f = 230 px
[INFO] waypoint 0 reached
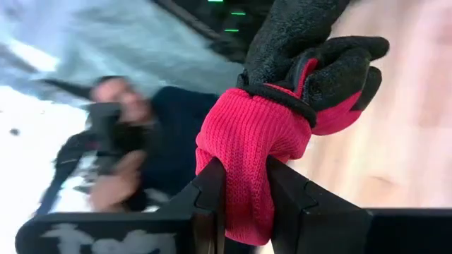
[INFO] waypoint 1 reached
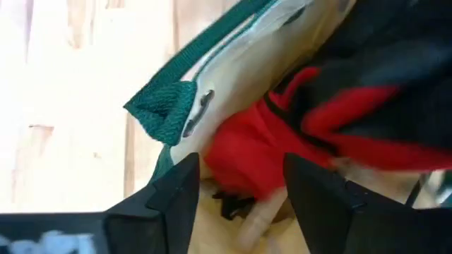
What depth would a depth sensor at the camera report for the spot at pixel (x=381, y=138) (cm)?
Roughly 11.9 centimetres
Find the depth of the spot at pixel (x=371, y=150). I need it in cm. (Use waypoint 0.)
Roughly 40.2 centimetres
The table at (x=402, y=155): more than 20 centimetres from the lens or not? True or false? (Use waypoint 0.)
True
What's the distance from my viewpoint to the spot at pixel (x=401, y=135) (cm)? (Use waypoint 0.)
Roughly 37.0 centimetres
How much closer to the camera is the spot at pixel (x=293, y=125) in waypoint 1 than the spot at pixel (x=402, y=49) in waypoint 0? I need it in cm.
28.4 centimetres
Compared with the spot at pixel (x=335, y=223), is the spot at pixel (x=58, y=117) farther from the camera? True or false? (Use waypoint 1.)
True
